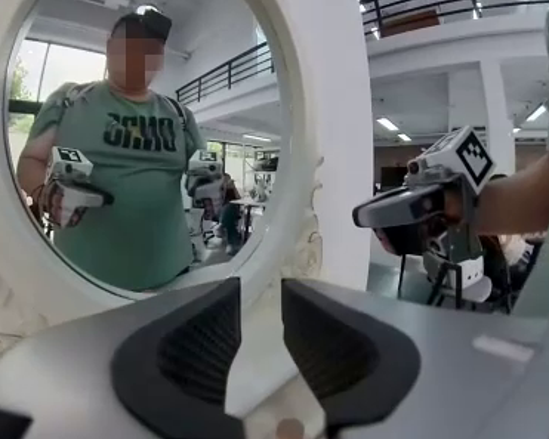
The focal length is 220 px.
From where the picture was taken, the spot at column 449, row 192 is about 23 centimetres away.
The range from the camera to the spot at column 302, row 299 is 9 centimetres.
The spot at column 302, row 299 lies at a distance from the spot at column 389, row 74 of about 311 centimetres.
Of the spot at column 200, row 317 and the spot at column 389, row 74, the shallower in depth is the spot at column 200, row 317.
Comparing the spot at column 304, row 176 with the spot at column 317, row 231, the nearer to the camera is the spot at column 304, row 176.
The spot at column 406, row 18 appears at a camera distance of 201 centimetres.
